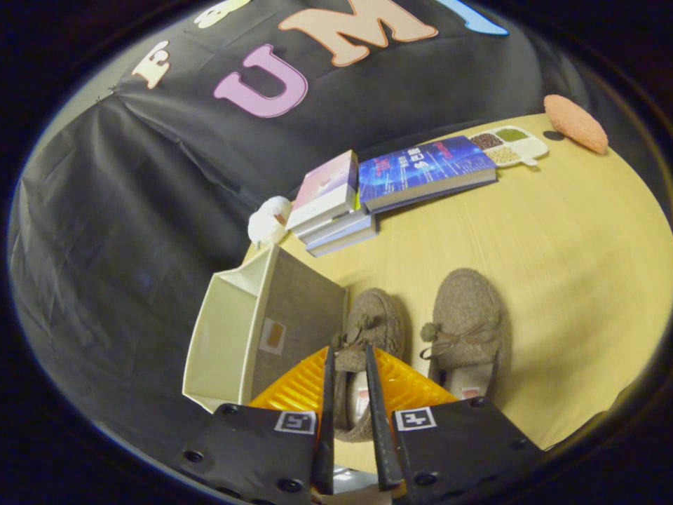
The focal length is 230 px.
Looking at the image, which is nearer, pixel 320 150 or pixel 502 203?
pixel 502 203

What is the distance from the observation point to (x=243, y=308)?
0.401 meters

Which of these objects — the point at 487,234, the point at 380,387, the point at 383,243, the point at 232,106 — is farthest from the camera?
the point at 232,106

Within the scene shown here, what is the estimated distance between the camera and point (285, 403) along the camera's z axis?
2.95 inches

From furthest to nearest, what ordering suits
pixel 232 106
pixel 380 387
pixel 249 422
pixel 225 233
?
pixel 225 233 → pixel 232 106 → pixel 380 387 → pixel 249 422

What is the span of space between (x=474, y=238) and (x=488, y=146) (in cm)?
27.0

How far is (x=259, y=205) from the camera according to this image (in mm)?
1022

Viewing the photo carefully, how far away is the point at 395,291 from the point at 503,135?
0.474 meters

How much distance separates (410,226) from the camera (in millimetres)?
390

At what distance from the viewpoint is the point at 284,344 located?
0.736 ft

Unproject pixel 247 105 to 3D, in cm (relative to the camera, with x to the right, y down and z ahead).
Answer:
(-31.5, -58.0, 58.7)

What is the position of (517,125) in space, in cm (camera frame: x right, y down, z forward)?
(44.1, -37.6, 34.8)

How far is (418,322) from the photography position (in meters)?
0.280

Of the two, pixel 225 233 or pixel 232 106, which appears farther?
pixel 225 233

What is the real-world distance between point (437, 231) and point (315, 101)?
590 millimetres

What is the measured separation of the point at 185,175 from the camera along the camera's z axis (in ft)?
2.534

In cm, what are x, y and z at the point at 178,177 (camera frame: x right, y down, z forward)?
(-66.6, -36.4, 74.8)

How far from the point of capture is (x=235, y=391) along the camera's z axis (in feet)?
0.995

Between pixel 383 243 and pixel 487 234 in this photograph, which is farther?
pixel 383 243

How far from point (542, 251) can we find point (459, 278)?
13.8 cm

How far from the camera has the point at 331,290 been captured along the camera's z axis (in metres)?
0.348

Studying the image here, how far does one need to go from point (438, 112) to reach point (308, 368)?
0.750 m

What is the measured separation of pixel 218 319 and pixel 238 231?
66.2cm
